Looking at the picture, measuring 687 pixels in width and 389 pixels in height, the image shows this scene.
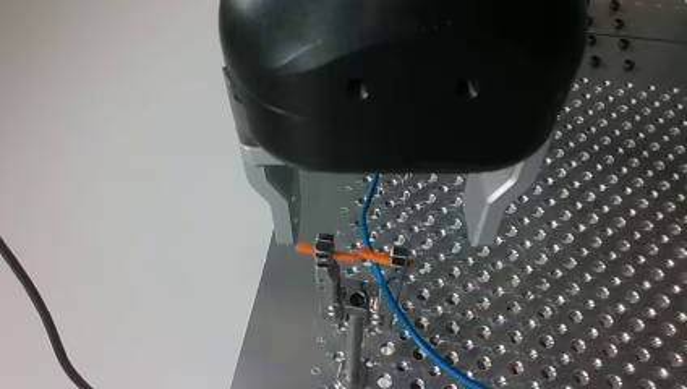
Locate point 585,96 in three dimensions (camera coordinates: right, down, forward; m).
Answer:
(0.210, -0.101, 0.439)

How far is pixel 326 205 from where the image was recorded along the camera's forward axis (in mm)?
372

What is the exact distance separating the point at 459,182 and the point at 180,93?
0.26 metres

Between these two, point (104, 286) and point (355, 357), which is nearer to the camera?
point (355, 357)

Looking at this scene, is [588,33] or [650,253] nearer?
[650,253]

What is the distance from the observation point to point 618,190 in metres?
0.38

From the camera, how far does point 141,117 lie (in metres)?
0.43

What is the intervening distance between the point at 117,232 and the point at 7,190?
0.338 feet

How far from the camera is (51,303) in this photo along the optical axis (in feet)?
1.10

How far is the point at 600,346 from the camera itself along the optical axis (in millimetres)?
316

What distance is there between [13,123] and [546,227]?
1.464ft

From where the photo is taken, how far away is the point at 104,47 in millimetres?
482

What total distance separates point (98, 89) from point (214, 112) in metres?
0.11

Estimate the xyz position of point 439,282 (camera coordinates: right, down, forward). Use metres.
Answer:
(0.063, 0.051, 0.342)

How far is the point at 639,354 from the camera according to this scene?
31.5 centimetres

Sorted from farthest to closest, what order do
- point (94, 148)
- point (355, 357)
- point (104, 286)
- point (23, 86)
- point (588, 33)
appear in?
1. point (588, 33)
2. point (23, 86)
3. point (94, 148)
4. point (104, 286)
5. point (355, 357)

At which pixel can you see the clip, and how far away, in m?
(324, 250), 0.165 m

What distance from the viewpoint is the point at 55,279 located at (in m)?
0.34
